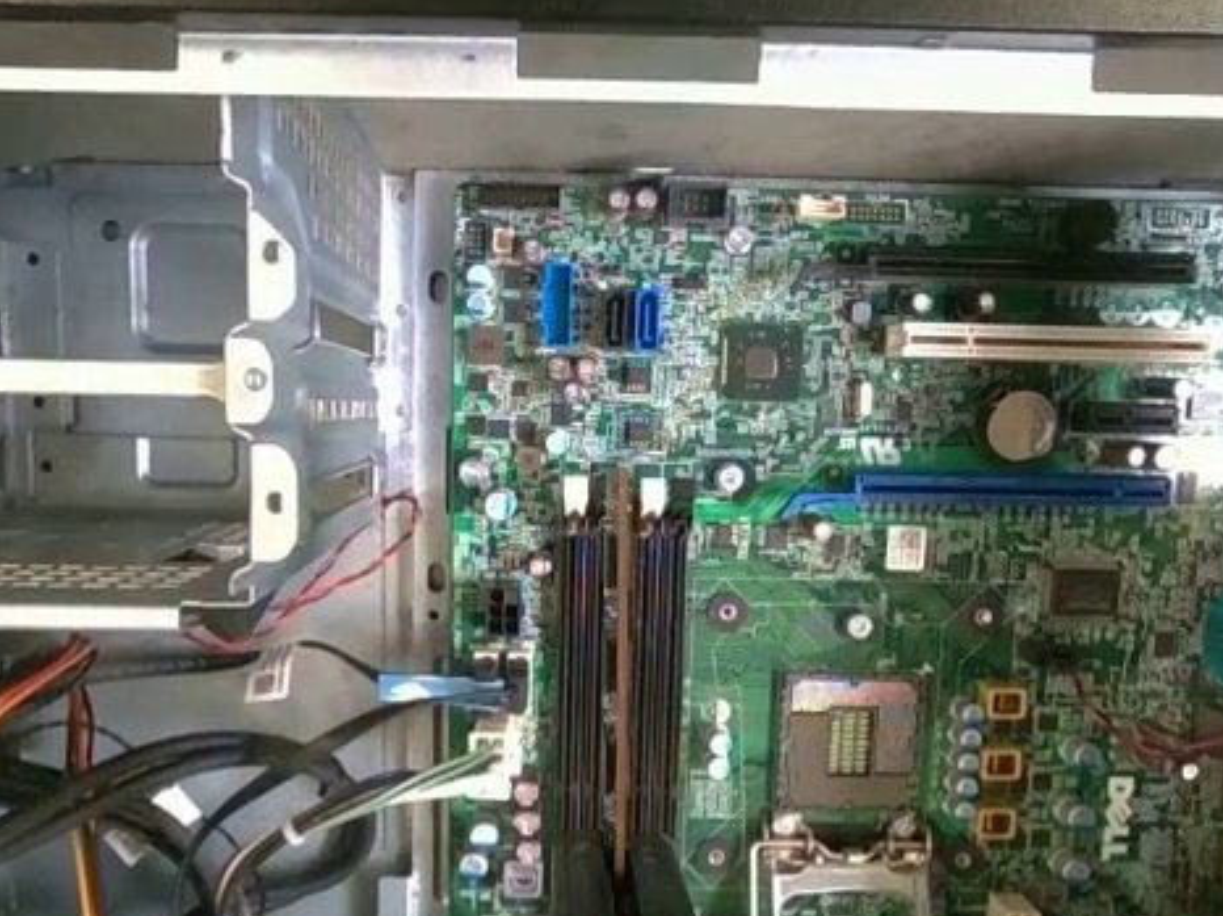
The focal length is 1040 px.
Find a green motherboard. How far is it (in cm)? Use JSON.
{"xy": [943, 444], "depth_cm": 29.7}
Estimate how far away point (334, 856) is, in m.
0.32
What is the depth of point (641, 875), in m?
0.14
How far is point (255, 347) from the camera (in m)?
0.15
